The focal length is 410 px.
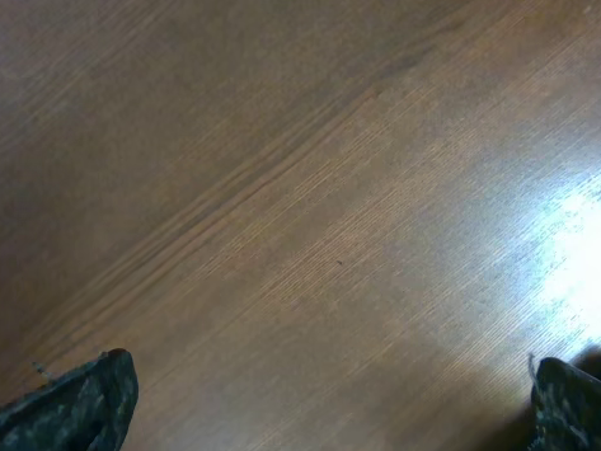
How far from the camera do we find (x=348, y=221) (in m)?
0.364

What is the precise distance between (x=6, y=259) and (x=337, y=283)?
29.2cm

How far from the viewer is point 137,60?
37.6 centimetres

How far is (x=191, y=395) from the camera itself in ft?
1.234

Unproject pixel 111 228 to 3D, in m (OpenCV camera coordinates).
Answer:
(-0.165, 0.002, 0.379)

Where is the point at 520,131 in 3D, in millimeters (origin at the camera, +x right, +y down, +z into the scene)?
(198, -85, 353)

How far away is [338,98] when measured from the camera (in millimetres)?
363

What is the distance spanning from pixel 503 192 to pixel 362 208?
0.421 ft

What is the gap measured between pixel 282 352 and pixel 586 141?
334mm

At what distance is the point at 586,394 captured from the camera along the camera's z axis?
0.071 metres

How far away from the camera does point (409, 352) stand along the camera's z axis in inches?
14.27

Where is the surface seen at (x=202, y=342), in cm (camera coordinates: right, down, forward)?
(-8.5, 10.4, 37.5)

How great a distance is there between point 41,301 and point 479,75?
43.9cm

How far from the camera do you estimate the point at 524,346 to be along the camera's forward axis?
35.6cm

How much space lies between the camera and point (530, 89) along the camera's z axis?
0.352 metres

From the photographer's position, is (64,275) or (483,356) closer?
(483,356)

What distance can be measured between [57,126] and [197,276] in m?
0.181

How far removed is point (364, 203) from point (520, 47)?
20.0 cm

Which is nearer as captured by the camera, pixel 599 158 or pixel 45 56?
pixel 599 158

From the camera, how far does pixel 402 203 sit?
0.361m
